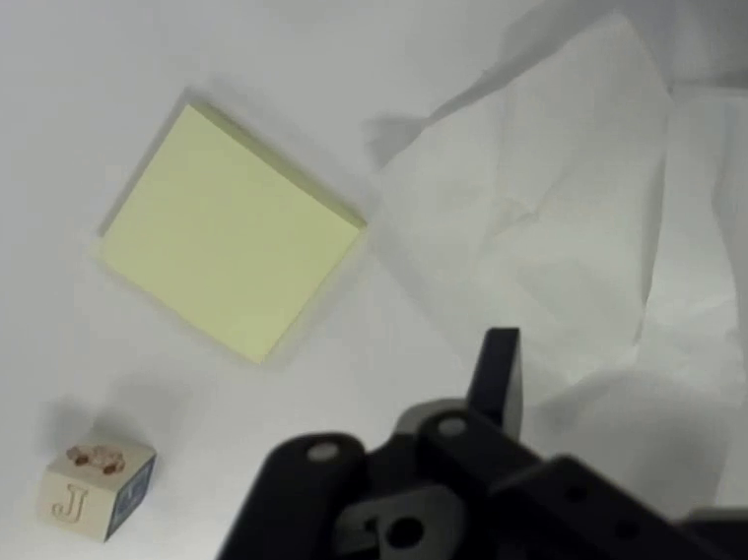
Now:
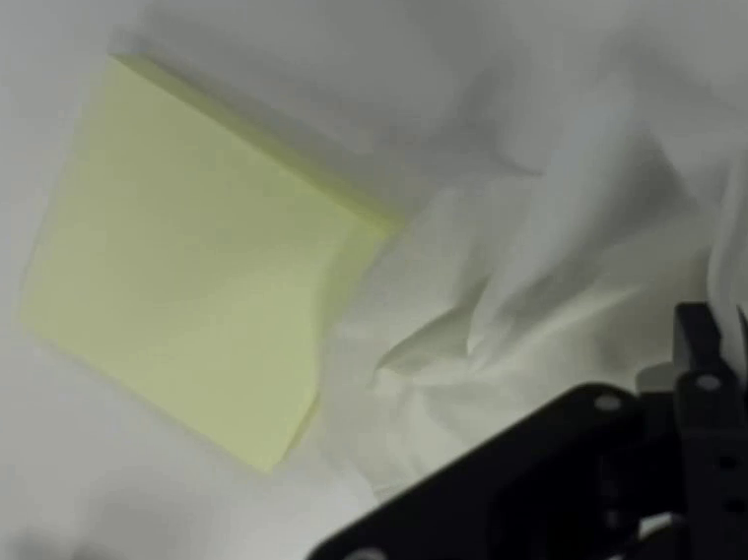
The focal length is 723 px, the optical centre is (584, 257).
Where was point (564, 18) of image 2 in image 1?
[464, 117]
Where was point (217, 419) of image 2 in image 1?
[221, 330]
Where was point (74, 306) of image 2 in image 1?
[137, 250]
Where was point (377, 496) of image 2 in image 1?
[319, 389]
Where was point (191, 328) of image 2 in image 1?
[213, 271]
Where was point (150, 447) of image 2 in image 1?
[167, 346]
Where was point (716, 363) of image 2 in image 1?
on the gripper
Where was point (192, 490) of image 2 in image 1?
[192, 378]
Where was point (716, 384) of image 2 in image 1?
on the gripper
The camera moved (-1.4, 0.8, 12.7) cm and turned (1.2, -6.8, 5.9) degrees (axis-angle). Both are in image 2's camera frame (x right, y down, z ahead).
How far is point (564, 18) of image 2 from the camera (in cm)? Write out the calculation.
Match in image 1: (464, 117)
Lens distortion: small
Corrected for the turn = (464, 117) rotated by (-1.2, 6.8, -5.9) degrees = (538, 143)
Shift in y = 143 − 18 = 125 px
Pixels from centre = 143 − 257 = -114 px
Depth = (focal length × move down − pixels from centre × move ahead) ÷ shift = (723 × 0.8 − (-114) × 12.7) ÷ 125 = (578.4 − (-1447.8)) ÷ 125 = 2026.2 ÷ 125 = 16.2 cm
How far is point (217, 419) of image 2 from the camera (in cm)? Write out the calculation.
Match in image 1: (221, 330)
Lens distortion: small
Corrected for the turn = (221, 330) rotated by (-1.2, 6.8, -5.9) degrees = (331, 372)
Shift in x = 331 − 217 = 114 px
Pixels from centre = 331 − 584 = -253 px
Depth = (focal length × move right − pixels from centre × move ahead) ÷ shift = (723 × (-1.4) − (-253) × 12.7) ÷ 114 = (-1012.2 − (-3213.1)) ÷ 114 = 2200.9 ÷ 114 = 19.3 cm
